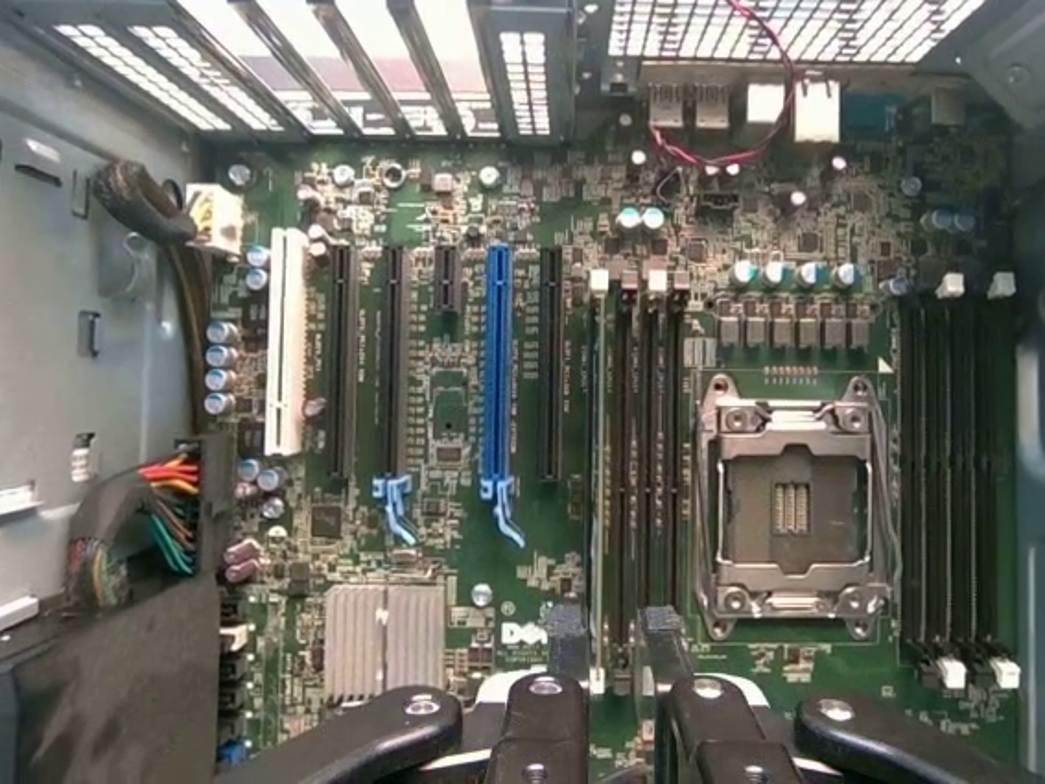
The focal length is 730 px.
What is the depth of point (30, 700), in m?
0.171
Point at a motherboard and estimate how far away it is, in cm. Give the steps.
Position in the image: (605, 379)
Edge pixels: (241, 456), (1009, 441)
Apparent size = √((1009 − 241)² + (456 − 441)²) = 768 px
Real size ≈ 30.7 cm
Depth = focal length × real size / apparent size = 730 × 30.7 / 768 = 29.2 cm
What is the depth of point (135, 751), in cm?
21.0
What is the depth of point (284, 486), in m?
0.286
